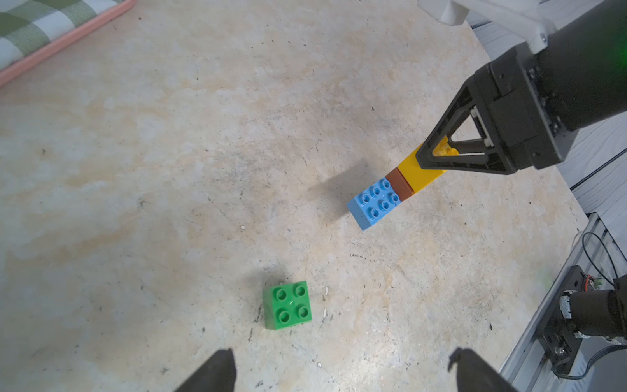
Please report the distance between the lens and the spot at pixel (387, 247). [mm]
309
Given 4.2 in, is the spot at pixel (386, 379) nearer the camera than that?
Nope
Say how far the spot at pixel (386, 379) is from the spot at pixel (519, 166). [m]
0.23
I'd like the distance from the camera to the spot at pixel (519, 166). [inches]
6
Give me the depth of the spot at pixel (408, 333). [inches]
11
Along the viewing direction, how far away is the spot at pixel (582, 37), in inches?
5
